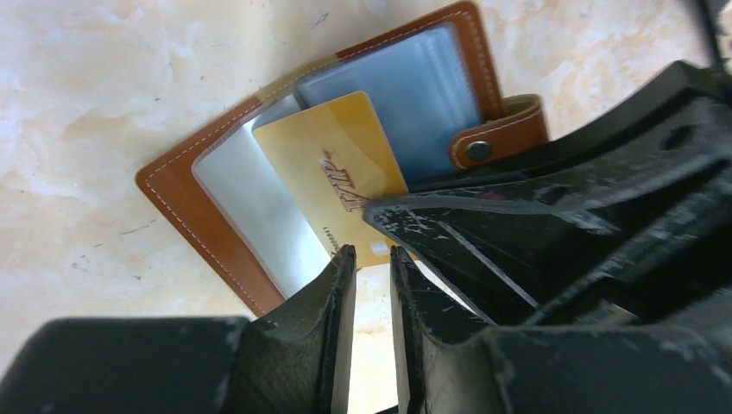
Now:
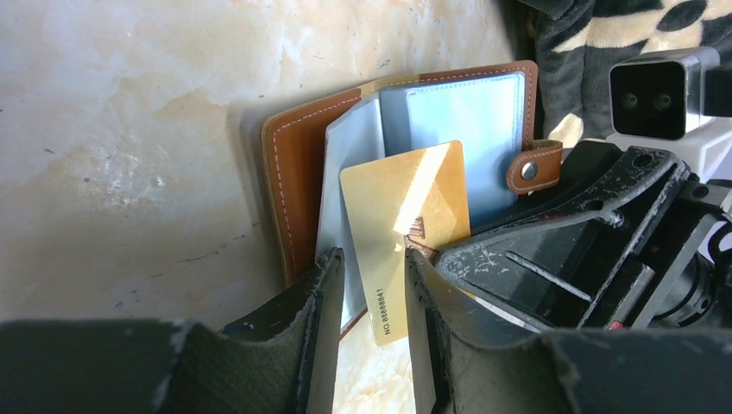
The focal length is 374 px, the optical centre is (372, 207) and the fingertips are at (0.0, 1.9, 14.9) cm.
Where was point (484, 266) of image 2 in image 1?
[415, 227]
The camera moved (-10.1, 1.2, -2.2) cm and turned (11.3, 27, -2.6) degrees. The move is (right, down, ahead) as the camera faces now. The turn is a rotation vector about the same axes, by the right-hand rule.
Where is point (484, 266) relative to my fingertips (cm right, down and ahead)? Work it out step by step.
Match in image 1: (415, 227)
Lens distortion: small
With the camera's turn undone = (415, 227) rotated by (-11.3, -27, 2.6) degrees = (228, 306)
Shift in x = 228 - 484 = -256 px
Pixels from centre = 228 - 372 = -144 px
Depth = (focal length * move right - pixels from centre * move ahead) / shift = (374 * (-10.1) - (-144) * (-2.2)) / (-256) = (-3777.4 - 316.8) / (-256) = -4094.2 / (-256) = 16.0 cm
Right of the camera = (x - centre x) * depth / focal length = (484 - 372) * 16.0 / 374 = 4.8 cm
Down from the camera = (y - centre y) * depth / focal length = (266 - 207) * 16.0 / 374 = 2.5 cm
From the fingertips = (right, down, depth) - fingertips = (4.8, 2.5, 16.0) - (0.0, 1.9, 14.9) = (4.8, 0.6, 1.1) cm
Between the fingers? maybe
